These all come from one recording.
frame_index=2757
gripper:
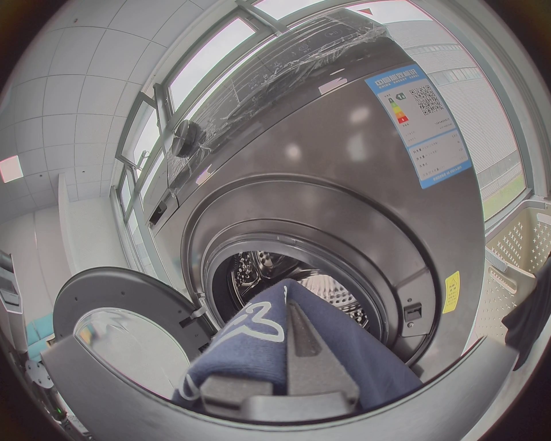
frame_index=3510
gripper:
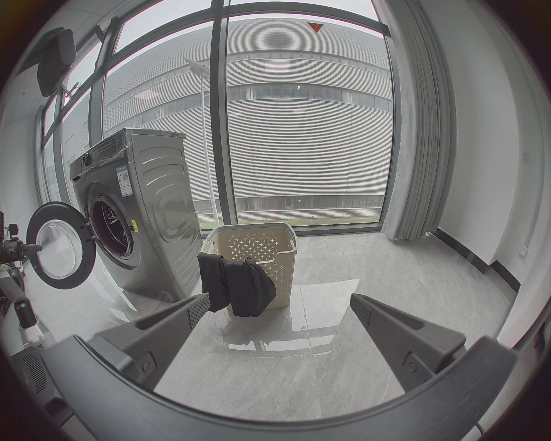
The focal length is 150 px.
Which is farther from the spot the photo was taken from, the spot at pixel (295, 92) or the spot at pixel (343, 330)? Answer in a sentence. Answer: Between the spot at pixel (343, 330) and the spot at pixel (295, 92), the one that lies farther from the camera is the spot at pixel (295, 92).
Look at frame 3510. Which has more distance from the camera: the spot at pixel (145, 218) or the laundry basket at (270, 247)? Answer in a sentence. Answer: When the laundry basket at (270, 247) and the spot at pixel (145, 218) are compared by camera distance, the farther is the laundry basket at (270, 247).
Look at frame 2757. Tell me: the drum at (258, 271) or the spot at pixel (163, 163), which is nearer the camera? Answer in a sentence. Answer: Comparing how far the drum at (258, 271) and the spot at pixel (163, 163) are from the camera, the nearer is the spot at pixel (163, 163).
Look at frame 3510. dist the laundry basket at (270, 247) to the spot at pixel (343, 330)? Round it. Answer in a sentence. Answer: Measured point to point, the laundry basket at (270, 247) and the spot at pixel (343, 330) are 53 centimetres apart.
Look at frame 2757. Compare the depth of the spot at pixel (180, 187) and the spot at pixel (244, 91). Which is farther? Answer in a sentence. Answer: Between the spot at pixel (180, 187) and the spot at pixel (244, 91), the object deeper in the scene is the spot at pixel (180, 187).
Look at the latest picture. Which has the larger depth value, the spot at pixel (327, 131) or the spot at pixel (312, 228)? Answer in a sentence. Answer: Between the spot at pixel (312, 228) and the spot at pixel (327, 131), the one that lies farther from the camera is the spot at pixel (312, 228).
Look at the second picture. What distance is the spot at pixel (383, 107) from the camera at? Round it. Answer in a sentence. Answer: The spot at pixel (383, 107) has a depth from the camera of 91 centimetres.
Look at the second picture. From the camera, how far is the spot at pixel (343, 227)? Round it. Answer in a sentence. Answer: The scene depth at the spot at pixel (343, 227) is 133 centimetres.
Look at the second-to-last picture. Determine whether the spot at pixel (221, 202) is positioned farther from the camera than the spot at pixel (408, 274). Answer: Yes
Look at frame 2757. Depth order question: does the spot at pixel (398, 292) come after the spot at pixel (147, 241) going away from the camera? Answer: No
